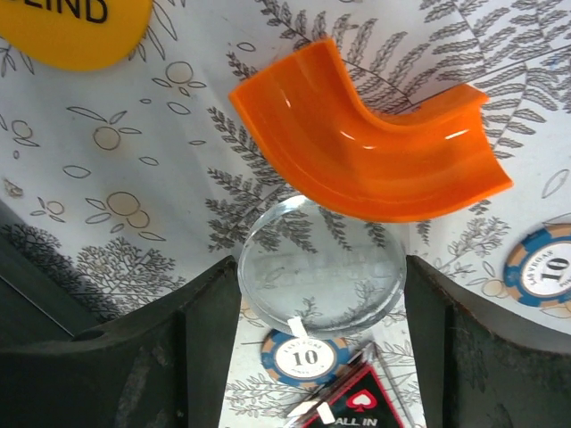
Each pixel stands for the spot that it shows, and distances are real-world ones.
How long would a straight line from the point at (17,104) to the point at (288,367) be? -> Approx. 0.144 m
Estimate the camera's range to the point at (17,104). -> Approx. 0.129 m
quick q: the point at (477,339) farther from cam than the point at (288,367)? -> No
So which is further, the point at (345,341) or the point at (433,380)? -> The point at (345,341)
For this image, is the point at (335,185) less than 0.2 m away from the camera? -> Yes
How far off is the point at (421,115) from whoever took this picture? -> Approx. 0.114 m
